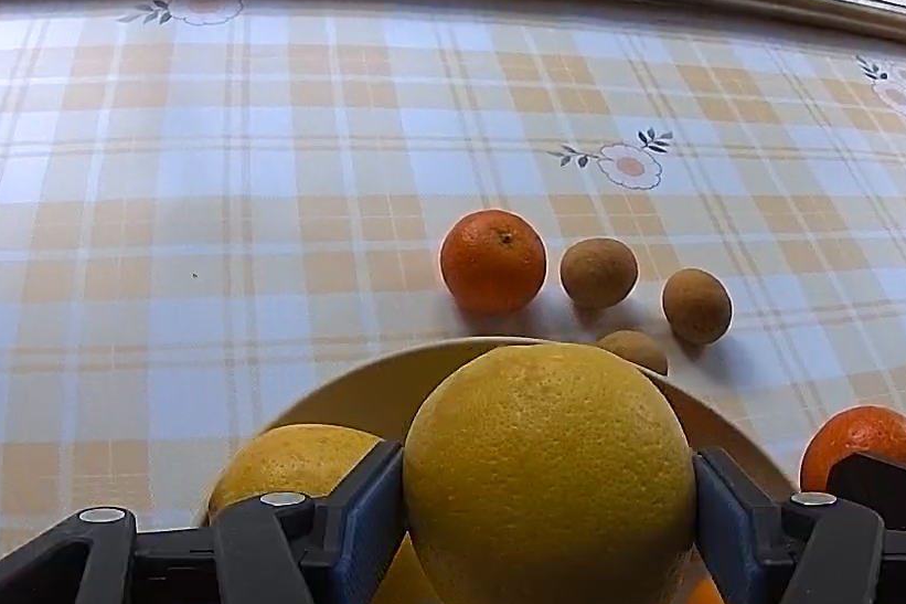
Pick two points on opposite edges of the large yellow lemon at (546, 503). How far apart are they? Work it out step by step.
Actual span: about 4.7 cm
Endpoints: (442, 598), (663, 398)
Span in pixels = sqrt((663 - 442)^2 + (598 - 398)^2) = 298 px
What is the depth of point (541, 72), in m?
0.411
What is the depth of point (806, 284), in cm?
35.9
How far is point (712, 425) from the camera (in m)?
0.262
